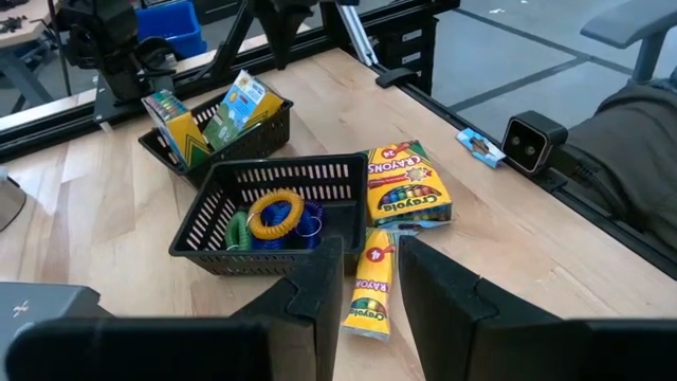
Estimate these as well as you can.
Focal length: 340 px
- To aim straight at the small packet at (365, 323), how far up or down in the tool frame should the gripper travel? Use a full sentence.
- The up/down move of the end effector in its own frame that lines it up with the small packet at (365, 323) is 11.0 centimetres down.
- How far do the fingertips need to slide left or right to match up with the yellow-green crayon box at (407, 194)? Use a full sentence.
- The TCP must translate sideways to align with the yellow-green crayon box at (407, 194), by 5.1 centimetres to the right.
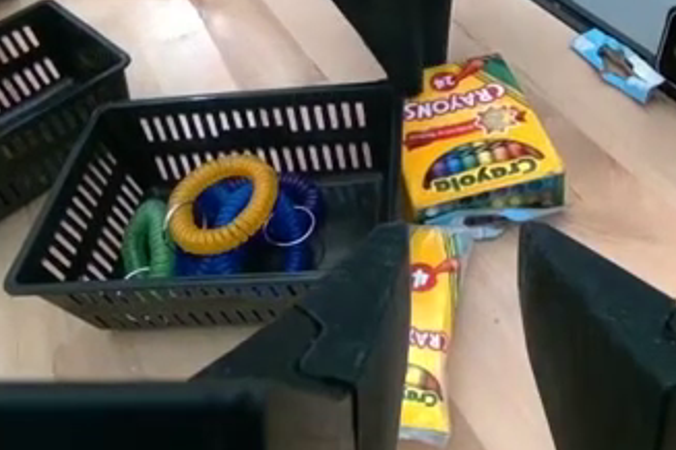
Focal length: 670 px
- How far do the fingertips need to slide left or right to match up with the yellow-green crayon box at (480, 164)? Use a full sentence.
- The TCP must translate sideways to align with the yellow-green crayon box at (480, 164), by 2.4 centimetres to the right.
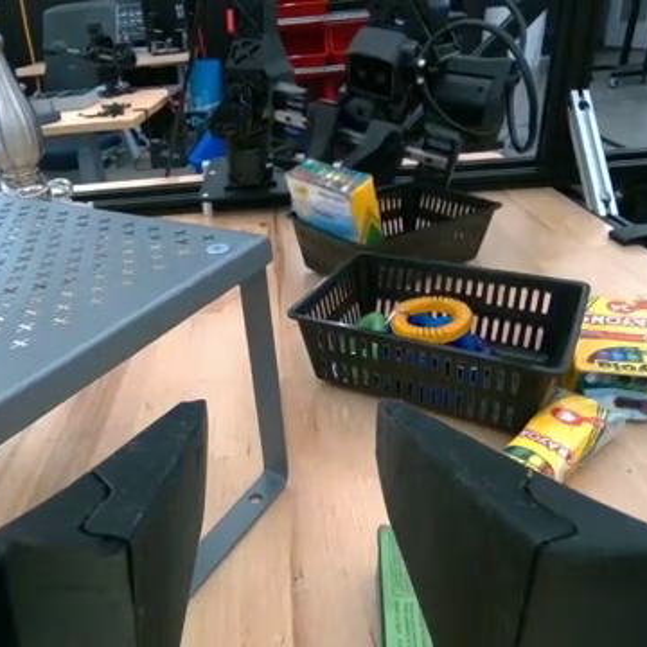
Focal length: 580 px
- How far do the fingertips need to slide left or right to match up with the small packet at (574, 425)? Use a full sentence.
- The TCP must translate sideways to align with the small packet at (574, 425), by 15.6 centimetres to the right.
